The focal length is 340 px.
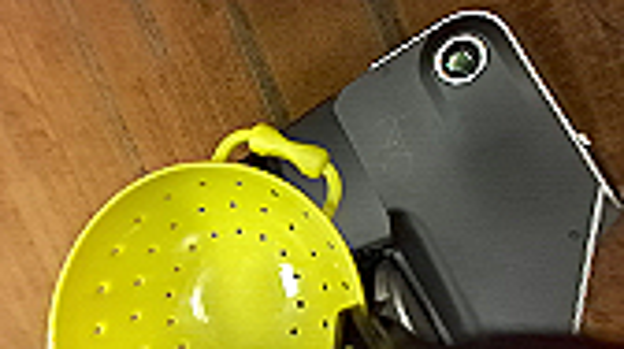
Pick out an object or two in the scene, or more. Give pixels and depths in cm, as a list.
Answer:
- lime-yellow perforated bowl (206, 269): 15.6 cm

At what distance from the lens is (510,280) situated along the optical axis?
1.306ft

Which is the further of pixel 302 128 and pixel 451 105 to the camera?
pixel 302 128

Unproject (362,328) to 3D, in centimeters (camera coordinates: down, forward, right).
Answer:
(5.0, 10.8, 1.6)

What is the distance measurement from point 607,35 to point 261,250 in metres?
0.67

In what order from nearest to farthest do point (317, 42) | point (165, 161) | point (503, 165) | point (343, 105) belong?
1. point (503, 165)
2. point (343, 105)
3. point (317, 42)
4. point (165, 161)

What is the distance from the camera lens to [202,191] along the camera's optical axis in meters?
0.14

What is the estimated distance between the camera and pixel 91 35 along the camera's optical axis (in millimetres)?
1089

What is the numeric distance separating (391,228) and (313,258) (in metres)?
0.32

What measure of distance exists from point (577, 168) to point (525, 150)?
0.05 metres

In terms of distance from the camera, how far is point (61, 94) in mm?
1265

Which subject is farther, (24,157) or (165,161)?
(24,157)

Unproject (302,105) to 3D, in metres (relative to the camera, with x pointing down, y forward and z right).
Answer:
(-0.164, 0.802, -0.020)

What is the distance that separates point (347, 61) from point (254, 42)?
0.809 feet

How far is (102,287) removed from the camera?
0.13 metres

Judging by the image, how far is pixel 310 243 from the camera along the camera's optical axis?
0.15m

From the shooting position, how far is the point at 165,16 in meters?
0.92

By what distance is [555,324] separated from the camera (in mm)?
382
